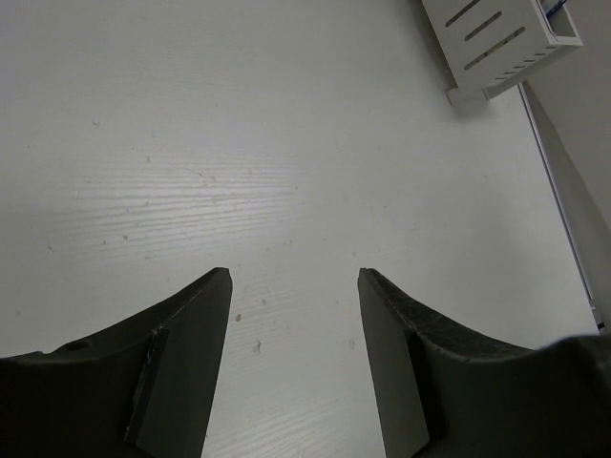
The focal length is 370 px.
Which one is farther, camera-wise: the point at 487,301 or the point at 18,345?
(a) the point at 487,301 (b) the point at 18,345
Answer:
a
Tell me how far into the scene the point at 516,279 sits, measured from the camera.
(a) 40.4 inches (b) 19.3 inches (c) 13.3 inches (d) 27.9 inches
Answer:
b
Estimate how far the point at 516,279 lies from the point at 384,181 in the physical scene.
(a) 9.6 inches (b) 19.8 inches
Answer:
a
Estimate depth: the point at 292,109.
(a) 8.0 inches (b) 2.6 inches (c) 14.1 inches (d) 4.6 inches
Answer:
c
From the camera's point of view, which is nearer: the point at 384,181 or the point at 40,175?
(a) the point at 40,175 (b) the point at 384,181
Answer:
a
